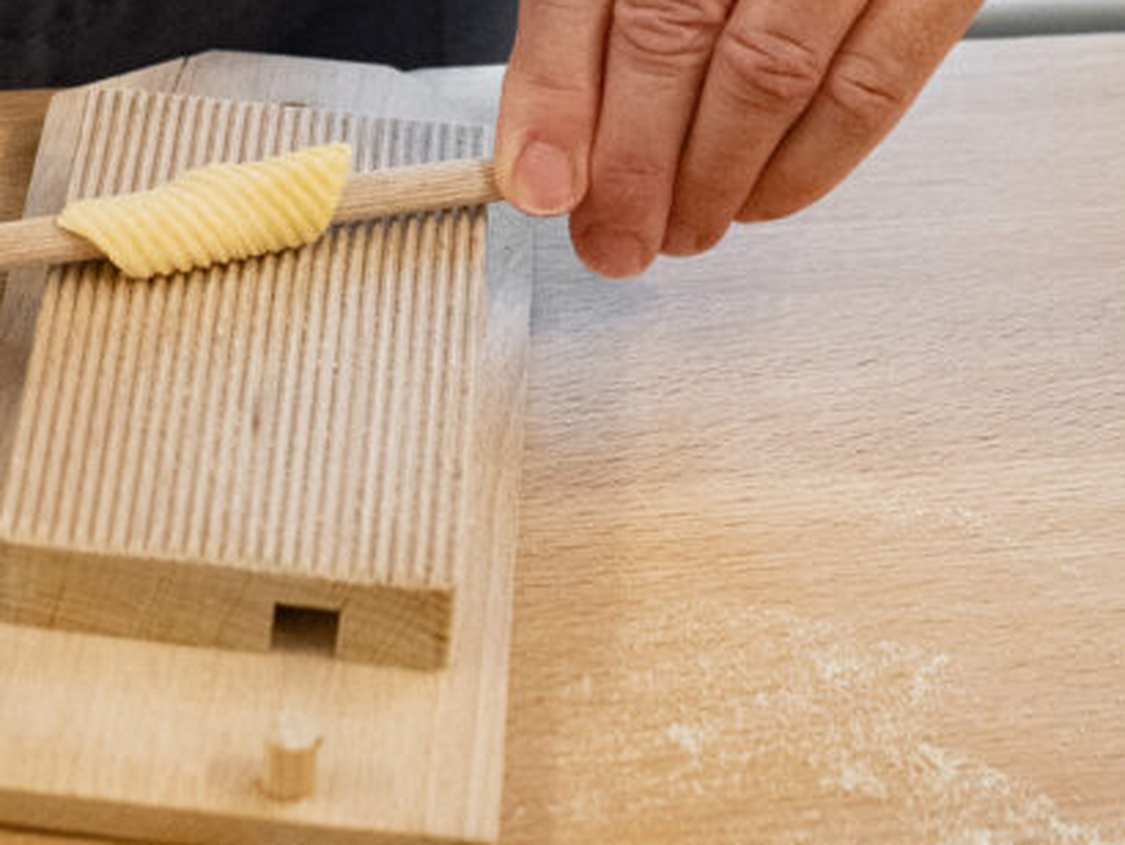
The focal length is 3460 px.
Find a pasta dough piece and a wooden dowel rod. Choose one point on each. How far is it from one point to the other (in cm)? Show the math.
Pasta dough piece: pixel (215, 212), depth ≈ 60.0 cm
Wooden dowel rod: pixel (78, 248), depth ≈ 60.1 cm
Offset across the image ≈ 2.5 cm
Depth offset = 60.1 − 60.0 = 0.1 cm
Straight-line distance = √(offset across the image² + depth offset²) = √(2.5² + 0.1²) = 2.5 cm
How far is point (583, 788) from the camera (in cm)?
56.2
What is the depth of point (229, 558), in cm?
55.6
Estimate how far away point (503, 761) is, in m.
0.56
